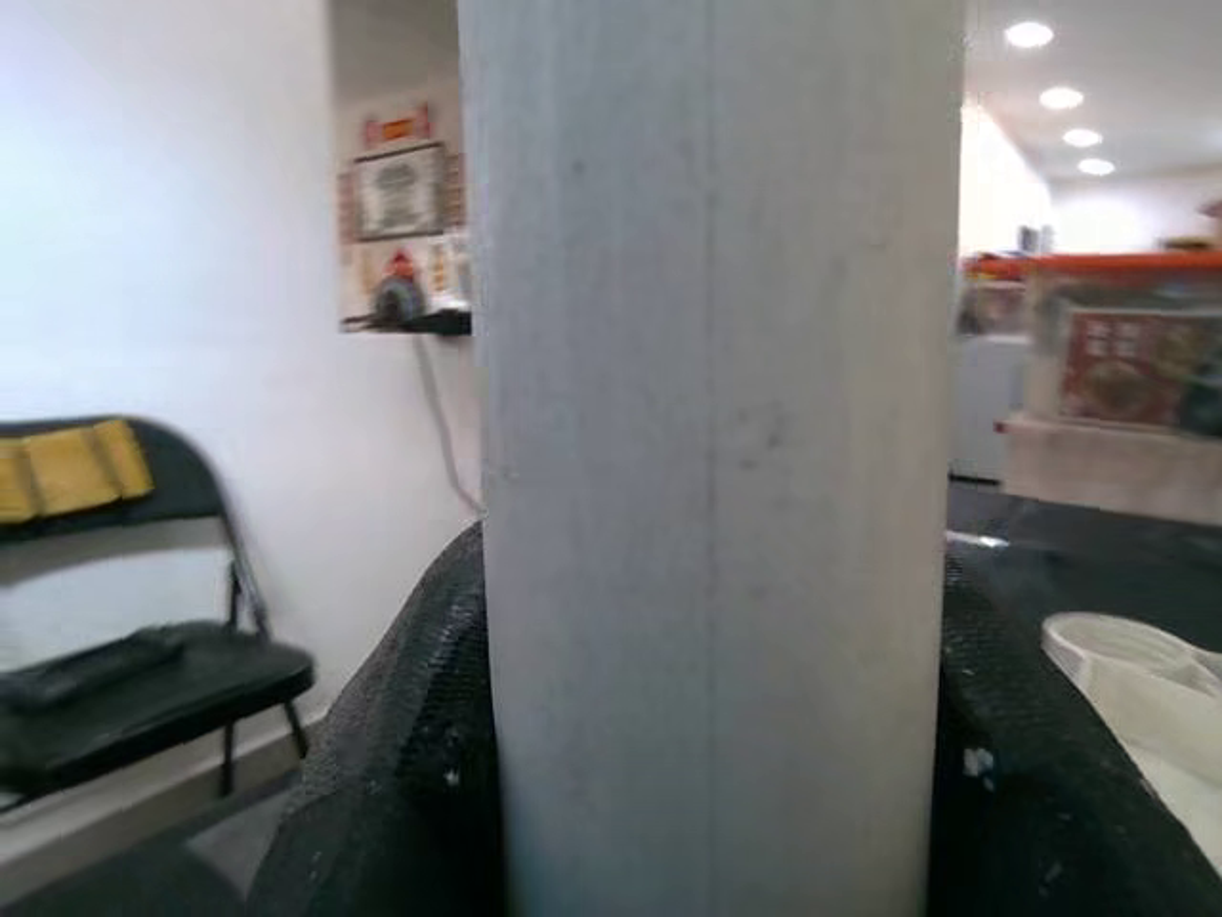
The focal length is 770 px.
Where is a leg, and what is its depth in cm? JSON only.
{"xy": [716, 459], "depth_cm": 5.4}
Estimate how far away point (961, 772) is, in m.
0.06
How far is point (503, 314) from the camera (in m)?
0.06
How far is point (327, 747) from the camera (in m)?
0.06
